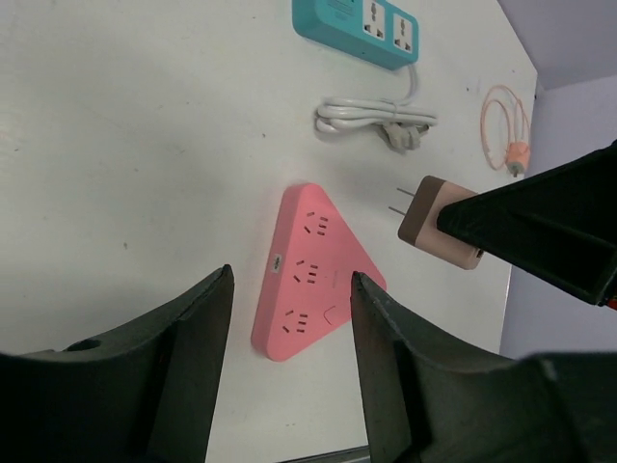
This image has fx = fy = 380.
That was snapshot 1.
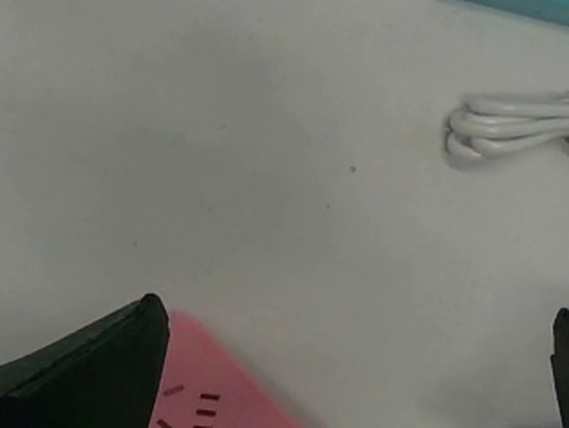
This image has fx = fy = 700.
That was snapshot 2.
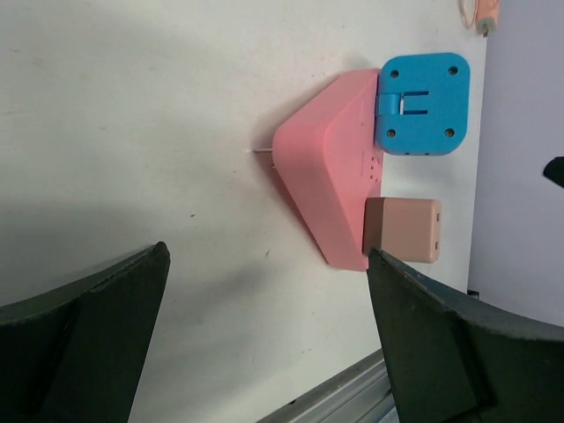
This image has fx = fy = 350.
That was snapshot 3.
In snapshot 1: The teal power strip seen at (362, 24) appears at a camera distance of thirty-five centimetres.
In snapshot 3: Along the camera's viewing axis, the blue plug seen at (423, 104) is twenty-three centimetres out.
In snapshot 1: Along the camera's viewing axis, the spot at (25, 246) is twenty-one centimetres out.
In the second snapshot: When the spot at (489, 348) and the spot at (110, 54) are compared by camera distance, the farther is the spot at (489, 348).
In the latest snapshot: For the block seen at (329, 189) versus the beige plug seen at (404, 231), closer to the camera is the block.
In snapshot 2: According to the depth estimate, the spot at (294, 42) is thirty-three centimetres from the camera.
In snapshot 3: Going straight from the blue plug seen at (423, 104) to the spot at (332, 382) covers twenty-three centimetres.
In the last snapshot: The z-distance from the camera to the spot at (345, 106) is twenty centimetres.
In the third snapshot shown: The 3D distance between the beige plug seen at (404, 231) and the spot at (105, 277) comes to eighteen centimetres.
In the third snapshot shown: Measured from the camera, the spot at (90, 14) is thirteen centimetres away.
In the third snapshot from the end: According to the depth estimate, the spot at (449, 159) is fifty-four centimetres from the camera.
